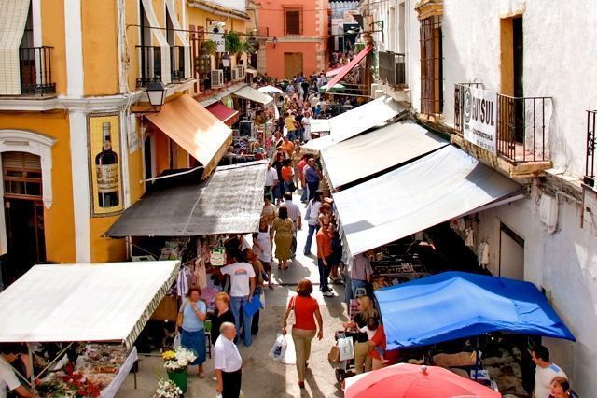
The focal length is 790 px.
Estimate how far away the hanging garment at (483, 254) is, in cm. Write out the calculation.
Edges: (483, 241), (483, 267)
Actual size ≈ 37.9 cm
Size in the image = 267 − 241 = 26 px
Distance from the camera = focal length × actual size ÷ size in the image = 790 × 37.9 ÷ 26 = 1151.6 cm
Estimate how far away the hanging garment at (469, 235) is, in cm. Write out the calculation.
Edges: (469, 226), (469, 247)
Actual size ≈ 31.6 cm
Size in the image = 247 − 226 = 21 px
Distance from the camera = focal length × actual size ÷ size in the image = 790 × 31.6 ÷ 21 = 1188.8 cm
